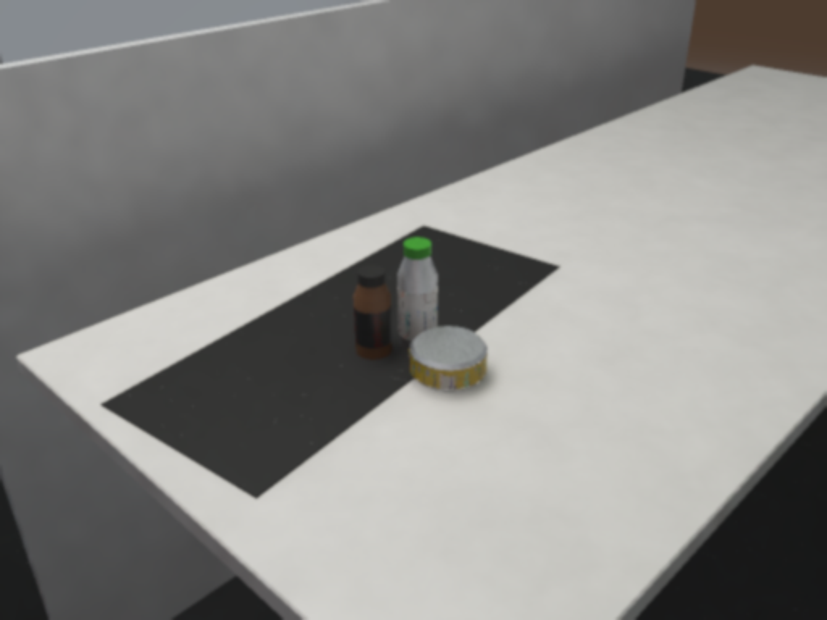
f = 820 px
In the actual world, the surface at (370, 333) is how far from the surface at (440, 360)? 9.4 centimetres
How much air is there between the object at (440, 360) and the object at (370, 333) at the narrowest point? 3.2 centimetres
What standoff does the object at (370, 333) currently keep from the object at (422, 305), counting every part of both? 1.0 centimetres
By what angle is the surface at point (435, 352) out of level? 1°
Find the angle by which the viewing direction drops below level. 30°
